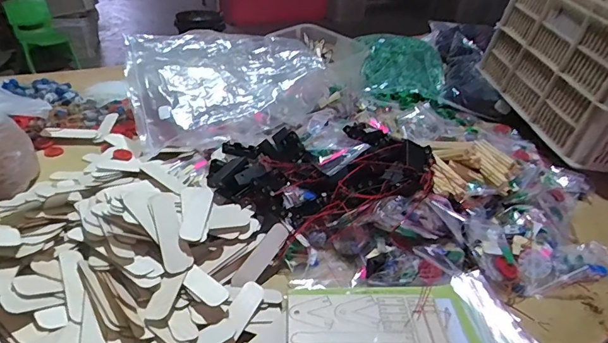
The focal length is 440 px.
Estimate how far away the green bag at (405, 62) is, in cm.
119.7
